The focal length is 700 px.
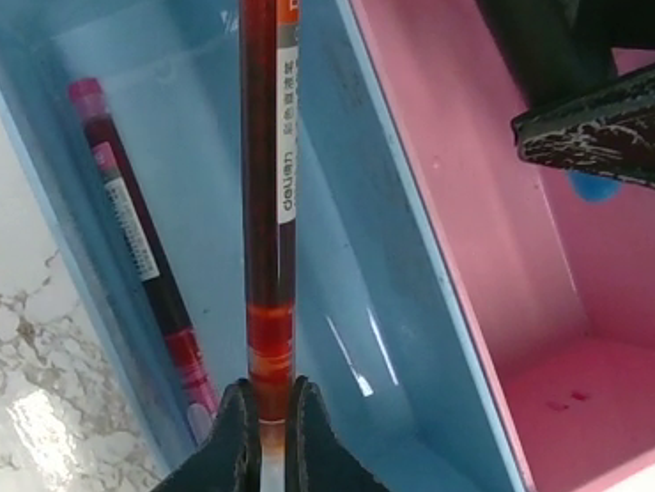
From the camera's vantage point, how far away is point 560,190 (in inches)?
9.28

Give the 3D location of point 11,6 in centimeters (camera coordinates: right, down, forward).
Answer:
(-7.6, -5.7, 16.7)

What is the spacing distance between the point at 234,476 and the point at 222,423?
2.4cm

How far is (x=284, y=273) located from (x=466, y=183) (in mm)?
121

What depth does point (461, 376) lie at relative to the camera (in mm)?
166

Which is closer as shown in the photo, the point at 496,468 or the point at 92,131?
the point at 496,468

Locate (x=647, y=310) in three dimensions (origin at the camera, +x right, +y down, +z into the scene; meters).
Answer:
(0.097, 0.020, 0.216)

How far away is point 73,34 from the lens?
0.201 m

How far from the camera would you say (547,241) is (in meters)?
0.243

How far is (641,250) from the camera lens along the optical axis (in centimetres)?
20.9

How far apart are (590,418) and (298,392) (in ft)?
0.327

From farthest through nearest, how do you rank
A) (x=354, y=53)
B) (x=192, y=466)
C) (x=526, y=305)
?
(x=526, y=305) → (x=354, y=53) → (x=192, y=466)

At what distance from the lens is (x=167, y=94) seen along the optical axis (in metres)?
0.208

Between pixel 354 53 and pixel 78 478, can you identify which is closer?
pixel 354 53

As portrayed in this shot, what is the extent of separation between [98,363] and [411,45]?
14.0 cm

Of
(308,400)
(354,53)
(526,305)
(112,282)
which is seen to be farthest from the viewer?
(526,305)

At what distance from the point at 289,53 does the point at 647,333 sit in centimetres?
16.0

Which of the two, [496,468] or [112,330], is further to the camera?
[496,468]

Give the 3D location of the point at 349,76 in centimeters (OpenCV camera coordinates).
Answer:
(0.5, -3.7, 16.0)

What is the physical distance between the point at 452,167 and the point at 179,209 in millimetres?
90

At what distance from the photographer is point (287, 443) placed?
0.107 m

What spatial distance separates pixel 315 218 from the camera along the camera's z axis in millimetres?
218

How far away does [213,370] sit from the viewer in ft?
0.682
